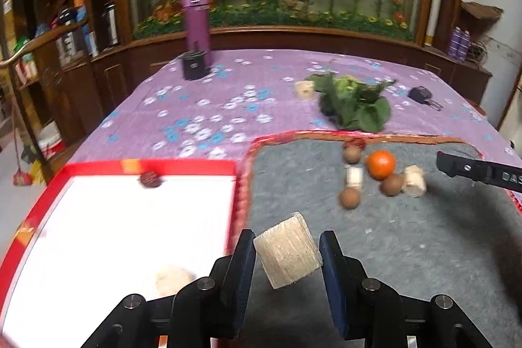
checking depth order, the red date or the pale sugarcane chunk nearer the camera?
a) the red date
b) the pale sugarcane chunk
-> b) the pale sugarcane chunk
Quick check: the pale sugarcane chunk wider than 5 centimeters?
a) Yes
b) No
-> b) No
